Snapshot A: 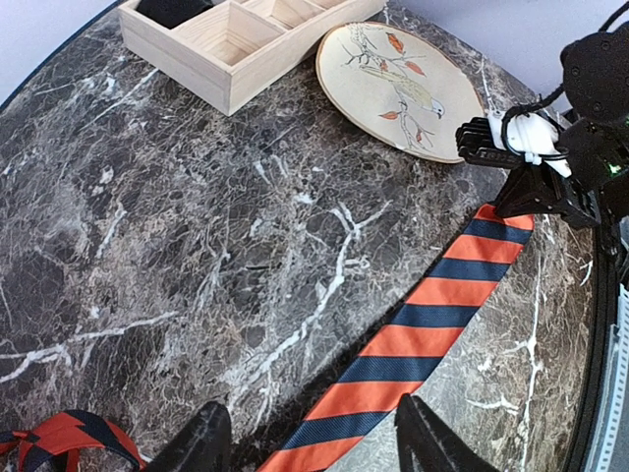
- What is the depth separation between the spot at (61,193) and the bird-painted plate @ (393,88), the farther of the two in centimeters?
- The gap is 10.0 cm.
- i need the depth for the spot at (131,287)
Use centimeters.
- Estimated at 21.7 cm.
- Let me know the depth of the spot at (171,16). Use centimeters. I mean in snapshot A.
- The camera is 24.5 cm from the spot at (171,16).
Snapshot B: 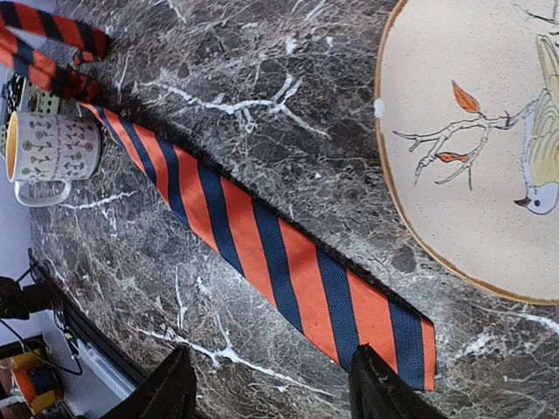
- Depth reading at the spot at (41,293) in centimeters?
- The depth is 49.9 cm.
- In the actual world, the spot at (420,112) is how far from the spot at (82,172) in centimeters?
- Best guess: 38.1 cm.
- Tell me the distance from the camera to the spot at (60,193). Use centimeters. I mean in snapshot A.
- 22.4 cm.
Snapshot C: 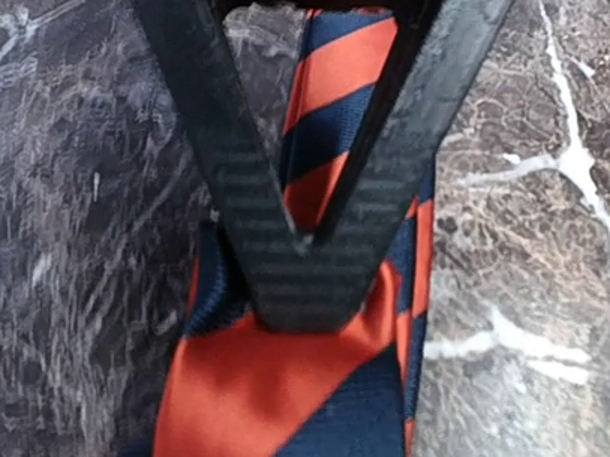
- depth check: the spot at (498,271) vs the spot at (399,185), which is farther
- The spot at (498,271) is deeper.
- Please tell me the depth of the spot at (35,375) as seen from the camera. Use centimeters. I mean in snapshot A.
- I'd say 17.6 cm.
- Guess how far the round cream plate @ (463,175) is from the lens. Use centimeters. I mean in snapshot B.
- About 14.0 cm.
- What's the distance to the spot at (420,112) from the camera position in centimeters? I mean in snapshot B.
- Maybe 14.6 cm.
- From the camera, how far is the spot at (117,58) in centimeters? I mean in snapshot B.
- It's roughly 32.1 cm from the lens.
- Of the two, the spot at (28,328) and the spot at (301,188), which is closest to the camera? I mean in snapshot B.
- The spot at (301,188) is nearer the lens.
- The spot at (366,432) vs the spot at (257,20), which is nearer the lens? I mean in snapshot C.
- Closer: the spot at (366,432)
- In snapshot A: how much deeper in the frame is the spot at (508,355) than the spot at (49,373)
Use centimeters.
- My estimate is 8.5 cm.
